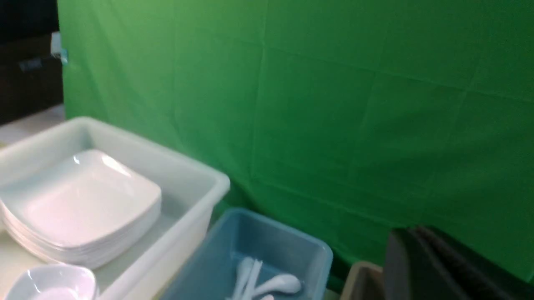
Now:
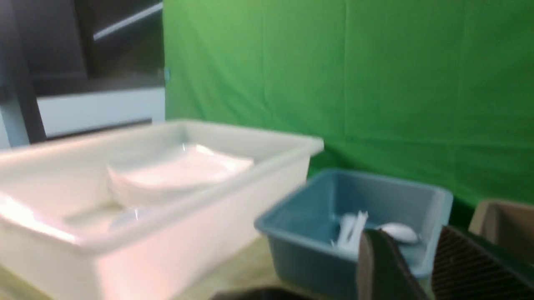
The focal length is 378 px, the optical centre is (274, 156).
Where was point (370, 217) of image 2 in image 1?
[265, 263]
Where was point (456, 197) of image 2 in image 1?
[335, 253]
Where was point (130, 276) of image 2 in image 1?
out of view
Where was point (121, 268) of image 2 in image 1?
out of view
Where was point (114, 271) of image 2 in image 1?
out of view
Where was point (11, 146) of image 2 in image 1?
out of view
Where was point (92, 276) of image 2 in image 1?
out of view
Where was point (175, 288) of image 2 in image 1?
out of view
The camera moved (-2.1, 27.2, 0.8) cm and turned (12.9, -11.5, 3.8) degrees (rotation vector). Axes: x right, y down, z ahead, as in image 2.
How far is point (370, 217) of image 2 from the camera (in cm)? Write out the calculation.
Match in image 1: (265, 263)
Lens distortion: small
Corrected for the turn = (265, 263) rotated by (-12.9, 11.5, -3.8) degrees = (356, 364)
Parallax in y = 364 - 217 = 147 px
Pixels from centre = 364 - 156 = 208 px
Depth = (focal length * move down - pixels from centre * move ahead) / parallax = (378 * 27.2 - 208 * 0.8) / 147 = (10281.6 - 166.4) / 147 = 10115.2 / 147 = 68.8 cm
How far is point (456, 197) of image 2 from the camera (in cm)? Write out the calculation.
Match in image 1: (335, 253)
Lens distortion: small
Corrected for the turn = (335, 253) rotated by (-12.9, 11.5, -3.8) degrees = (437, 353)
Parallax in y = 353 - 197 = 156 px
Pixels from centre = 353 - 156 = 197 px
Depth = (focal length * move down - pixels from centre * move ahead) / parallax = (378 * 27.2 - 197 * 0.8) / 156 = (10281.6 - 157.6) / 156 = 10124 / 156 = 64.9 cm
